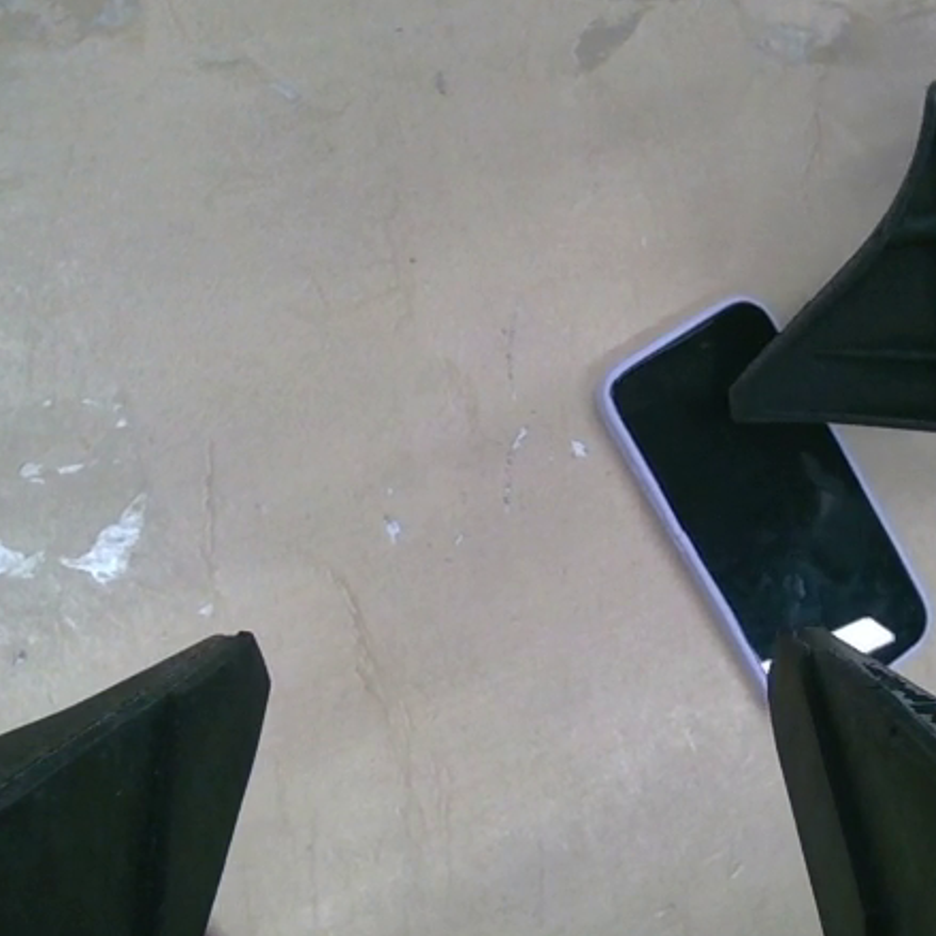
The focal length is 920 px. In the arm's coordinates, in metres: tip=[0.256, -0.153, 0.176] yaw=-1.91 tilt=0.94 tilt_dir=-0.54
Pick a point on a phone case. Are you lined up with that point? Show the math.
Phone case: pixel (608, 410)
Going straight down, the gripper lands at: (414, 609)
Error right in the picture ≈ 0.064 m
Error up in the picture ≈ 0.068 m
Picture right, in the arm's axes = (cos(yaw), sin(yaw)) = (cos(-1.91), sin(-1.91)) = (-0.333, -0.943)
Picture up, in the arm's axes = (-sin(yaw), cos(yaw)) = (0.943, -0.333)
Move = error right · picture right + error up · picture up = 0.064 · (-0.333, -0.943) + 0.068 · (0.943, -0.333) = (0.043, -0.083) m
Goal = tip + move = (0.256, -0.153) + (0.043, -0.083) = (0.299, -0.236) m
Distance to move = √(0.043² + (-0.083)²) = 0.093 m
Lined up (within 0.02 m)? 0.093 ≥ 0.02, so no
